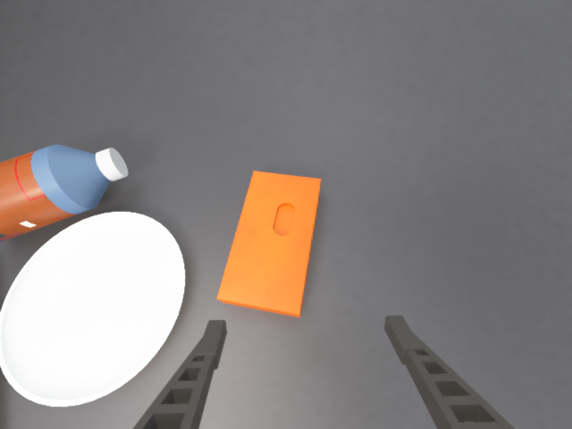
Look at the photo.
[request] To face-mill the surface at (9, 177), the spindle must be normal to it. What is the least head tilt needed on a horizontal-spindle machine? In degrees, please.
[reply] 75
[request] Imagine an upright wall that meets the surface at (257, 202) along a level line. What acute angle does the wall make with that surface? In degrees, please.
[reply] 90
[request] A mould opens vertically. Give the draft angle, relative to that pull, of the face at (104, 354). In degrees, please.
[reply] 90
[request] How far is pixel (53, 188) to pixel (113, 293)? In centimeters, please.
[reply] 10.5
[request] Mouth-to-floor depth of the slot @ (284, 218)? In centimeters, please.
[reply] 0.5
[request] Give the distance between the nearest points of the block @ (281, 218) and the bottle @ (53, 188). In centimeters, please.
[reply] 12.5
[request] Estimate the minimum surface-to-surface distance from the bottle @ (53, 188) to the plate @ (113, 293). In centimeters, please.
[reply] 0.8
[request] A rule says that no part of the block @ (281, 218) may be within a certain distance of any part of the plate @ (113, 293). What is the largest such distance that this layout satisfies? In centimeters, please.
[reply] 3.2
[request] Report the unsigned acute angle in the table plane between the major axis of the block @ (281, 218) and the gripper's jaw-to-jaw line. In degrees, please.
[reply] 78
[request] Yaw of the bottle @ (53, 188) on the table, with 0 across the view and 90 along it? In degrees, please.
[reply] 22
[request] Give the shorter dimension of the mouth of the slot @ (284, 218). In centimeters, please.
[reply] 1.7
